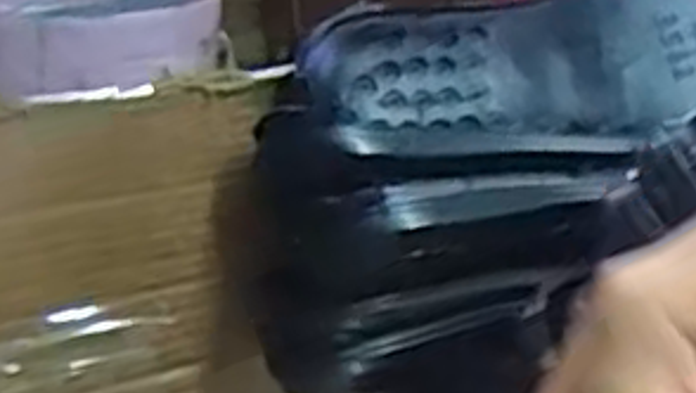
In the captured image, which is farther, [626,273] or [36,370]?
[36,370]

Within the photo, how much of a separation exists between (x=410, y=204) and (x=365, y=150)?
39 millimetres

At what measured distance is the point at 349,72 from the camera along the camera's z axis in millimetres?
712

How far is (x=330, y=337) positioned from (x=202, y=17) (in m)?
0.511

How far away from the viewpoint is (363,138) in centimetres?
66.4

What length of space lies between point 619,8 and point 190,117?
9.88 inches

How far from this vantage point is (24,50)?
1.085 metres

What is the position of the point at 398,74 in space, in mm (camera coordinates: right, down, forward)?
(28, -66, 721)

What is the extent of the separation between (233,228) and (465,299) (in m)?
0.135

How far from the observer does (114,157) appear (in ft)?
2.311

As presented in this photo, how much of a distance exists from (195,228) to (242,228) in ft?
0.086

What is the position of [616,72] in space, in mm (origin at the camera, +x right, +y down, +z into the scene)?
(152, -70, 742)

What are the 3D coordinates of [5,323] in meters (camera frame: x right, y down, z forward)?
(-0.172, 0.064, 0.698)

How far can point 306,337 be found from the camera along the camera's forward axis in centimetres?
67.6

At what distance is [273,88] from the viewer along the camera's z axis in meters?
0.716

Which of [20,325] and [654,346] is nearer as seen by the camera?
[654,346]

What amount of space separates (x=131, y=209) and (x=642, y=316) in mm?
437

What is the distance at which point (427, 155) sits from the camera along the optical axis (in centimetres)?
67.7

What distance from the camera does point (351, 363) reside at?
66.3cm

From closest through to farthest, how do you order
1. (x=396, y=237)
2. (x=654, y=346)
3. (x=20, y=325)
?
(x=654, y=346)
(x=396, y=237)
(x=20, y=325)

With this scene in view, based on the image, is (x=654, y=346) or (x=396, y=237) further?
(x=396, y=237)

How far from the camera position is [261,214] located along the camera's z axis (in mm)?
716

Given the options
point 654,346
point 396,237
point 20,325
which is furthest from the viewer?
point 20,325
